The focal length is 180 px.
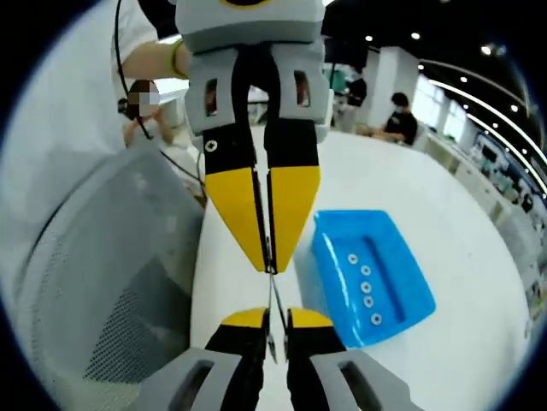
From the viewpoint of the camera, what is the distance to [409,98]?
231.7 centimetres

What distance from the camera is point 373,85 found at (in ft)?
9.360

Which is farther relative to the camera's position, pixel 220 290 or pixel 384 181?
pixel 384 181

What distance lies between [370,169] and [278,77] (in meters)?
0.487

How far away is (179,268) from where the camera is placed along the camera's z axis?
0.211m

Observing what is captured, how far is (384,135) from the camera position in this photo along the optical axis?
1.576 meters

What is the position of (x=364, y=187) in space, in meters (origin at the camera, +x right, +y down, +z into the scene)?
(0.207, -0.071, 0.384)

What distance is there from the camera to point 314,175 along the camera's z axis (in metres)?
0.069

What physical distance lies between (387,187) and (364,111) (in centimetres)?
409.8

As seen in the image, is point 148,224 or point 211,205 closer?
point 148,224

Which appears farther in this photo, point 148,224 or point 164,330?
point 148,224

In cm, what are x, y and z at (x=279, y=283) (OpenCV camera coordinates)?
(0.4, 7.9, 20.9)

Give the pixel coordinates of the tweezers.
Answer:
(279, 303)

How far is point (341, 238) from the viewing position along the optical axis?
10.29 inches

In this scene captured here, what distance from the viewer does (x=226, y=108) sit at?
68mm

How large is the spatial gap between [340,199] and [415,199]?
9.89 inches

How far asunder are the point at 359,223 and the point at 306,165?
0.695 ft

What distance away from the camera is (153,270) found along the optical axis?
0.167 meters
